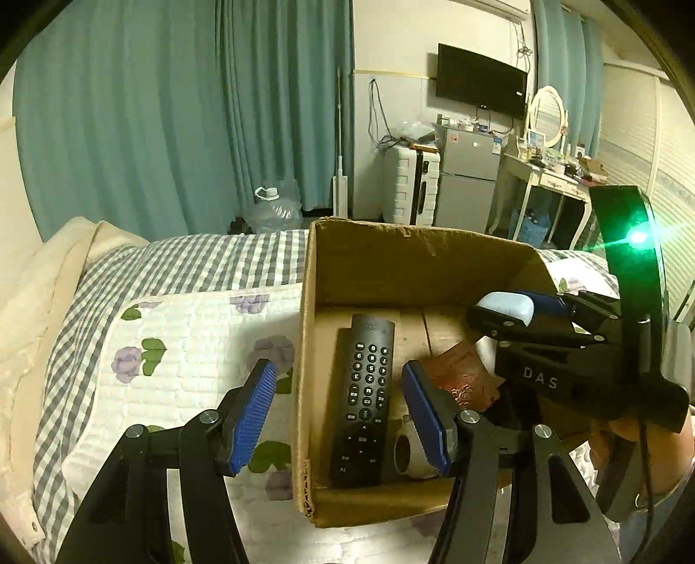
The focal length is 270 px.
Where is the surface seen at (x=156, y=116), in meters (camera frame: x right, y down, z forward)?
(-0.842, -0.836, 0.817)

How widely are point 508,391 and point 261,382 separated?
8.34 inches

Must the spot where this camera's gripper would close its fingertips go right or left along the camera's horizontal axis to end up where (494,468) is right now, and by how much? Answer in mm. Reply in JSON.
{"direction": "right", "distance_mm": 41}

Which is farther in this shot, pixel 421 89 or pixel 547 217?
pixel 547 217

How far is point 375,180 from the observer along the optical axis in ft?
6.057

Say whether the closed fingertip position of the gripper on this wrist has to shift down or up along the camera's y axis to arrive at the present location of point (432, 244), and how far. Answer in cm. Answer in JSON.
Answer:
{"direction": "up", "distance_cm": 7.8}

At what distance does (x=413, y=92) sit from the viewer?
1.384 meters

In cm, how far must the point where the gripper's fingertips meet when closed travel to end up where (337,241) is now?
10.3

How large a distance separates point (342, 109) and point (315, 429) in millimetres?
1975

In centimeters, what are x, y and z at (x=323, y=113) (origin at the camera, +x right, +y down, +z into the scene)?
(-9.9, -130.6, 159.3)

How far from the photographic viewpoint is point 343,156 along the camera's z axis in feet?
5.850

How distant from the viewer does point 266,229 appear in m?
1.378

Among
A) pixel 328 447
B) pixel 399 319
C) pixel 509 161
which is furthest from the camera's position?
pixel 509 161

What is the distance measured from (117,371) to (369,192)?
1.973 meters

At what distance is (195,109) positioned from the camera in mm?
1121

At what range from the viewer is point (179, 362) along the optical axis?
0.736 ft

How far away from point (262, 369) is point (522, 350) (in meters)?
0.131

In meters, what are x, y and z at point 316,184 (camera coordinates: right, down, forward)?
(-0.165, -0.868, 1.944)

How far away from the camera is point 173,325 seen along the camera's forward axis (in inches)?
9.88

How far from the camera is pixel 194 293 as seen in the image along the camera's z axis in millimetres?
285

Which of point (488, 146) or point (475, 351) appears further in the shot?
point (488, 146)

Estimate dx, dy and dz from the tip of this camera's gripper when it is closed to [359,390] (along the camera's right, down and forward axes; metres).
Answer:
(0.018, 0.041, 0.075)

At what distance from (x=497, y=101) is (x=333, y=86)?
1186mm

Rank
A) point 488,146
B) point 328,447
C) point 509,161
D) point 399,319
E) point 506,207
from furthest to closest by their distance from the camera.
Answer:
point 506,207, point 509,161, point 488,146, point 399,319, point 328,447

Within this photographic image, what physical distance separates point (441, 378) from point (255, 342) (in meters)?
0.175

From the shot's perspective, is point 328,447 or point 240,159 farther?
point 240,159

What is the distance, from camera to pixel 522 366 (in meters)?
0.113
